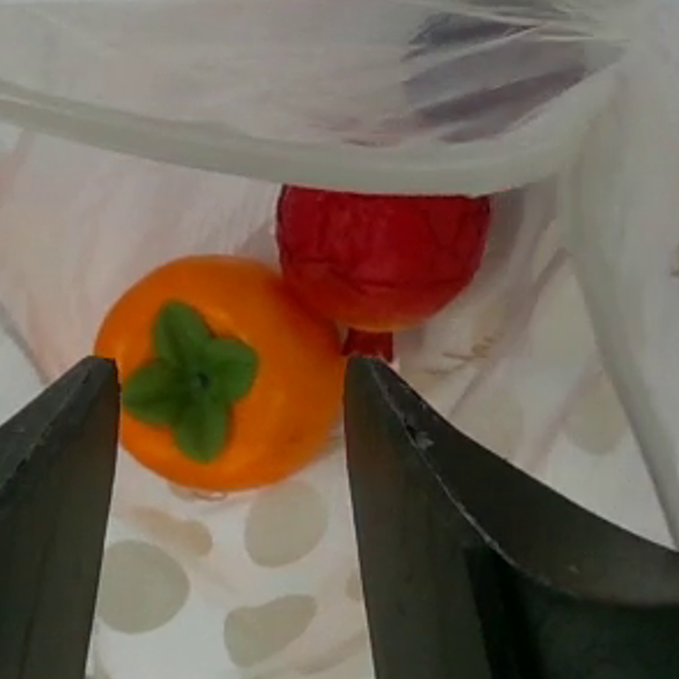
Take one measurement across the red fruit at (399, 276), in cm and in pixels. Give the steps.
True span ≈ 5.9 cm
Edges: (279, 269), (470, 281)
Span in the image = √((470 − 279)² + (281 − 269)²) = 191 px
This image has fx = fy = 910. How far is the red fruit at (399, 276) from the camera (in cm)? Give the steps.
Distance from the camera = focal length × true span ÷ span in the image = 910 × 5.9 ÷ 191 = 28.1 cm
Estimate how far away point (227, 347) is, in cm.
28.2
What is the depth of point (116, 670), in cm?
37.3
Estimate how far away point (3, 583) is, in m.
0.077
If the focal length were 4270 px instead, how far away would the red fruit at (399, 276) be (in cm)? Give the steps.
Distance from the camera = focal length × true span ÷ span in the image = 4270 × 5.9 ÷ 191 = 131.9 cm
